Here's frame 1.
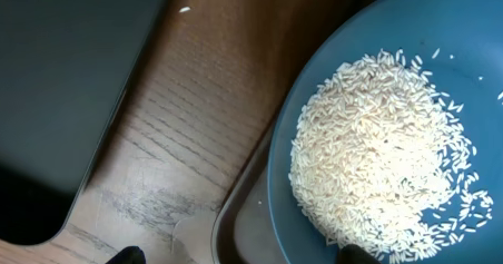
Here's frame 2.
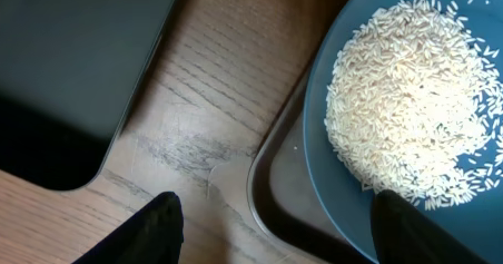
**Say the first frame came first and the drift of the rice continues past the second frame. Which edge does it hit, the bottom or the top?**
The top.

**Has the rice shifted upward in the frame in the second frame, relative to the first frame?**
Yes.

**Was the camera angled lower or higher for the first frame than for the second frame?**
Higher.

